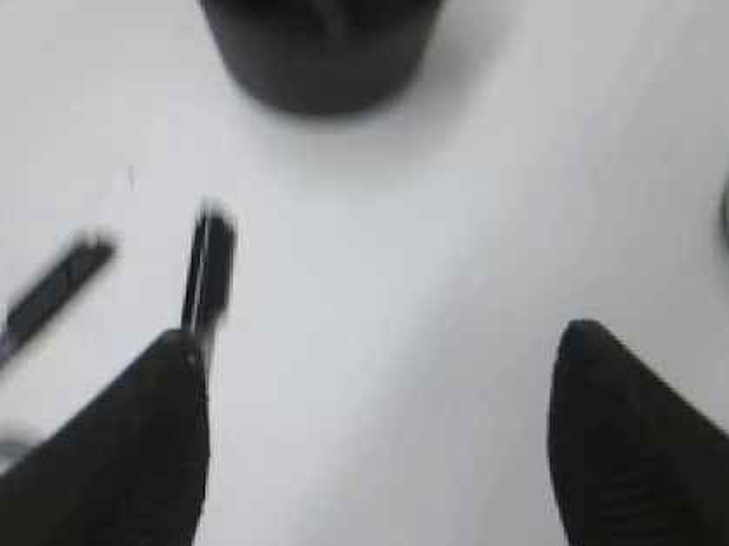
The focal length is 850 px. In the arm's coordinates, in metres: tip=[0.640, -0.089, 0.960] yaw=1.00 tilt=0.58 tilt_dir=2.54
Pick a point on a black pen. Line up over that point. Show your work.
Black pen: at (86, 258)
Where the gripper would land: (365, 365)
Offset right in the picture ≈ -0.097 m
Offset up in the picture ≈ 0.038 m
Picture right, in the arm's axes = (cos(yaw), sin(yaw)) = (cos(1.00), sin(1.00)) = (0.540, 0.841)
Picture up, in the arm's axes = (-sin(yaw), cos(yaw)) = (-0.841, 0.540)
Move = offset right × picture right + offset up × picture up = -0.097 × (0.540, 0.841) + 0.038 × (-0.841, 0.540) = (-0.084, -0.061) m
Goal = tip + move = (0.640, -0.089) + (-0.084, -0.061) = (0.556, -0.150) m
Distance to move = √((-0.084)² + (-0.061)²) = 0.104 m
Lined up before the move (within 0.02 m)? 0.104 ≥ 0.02, so no
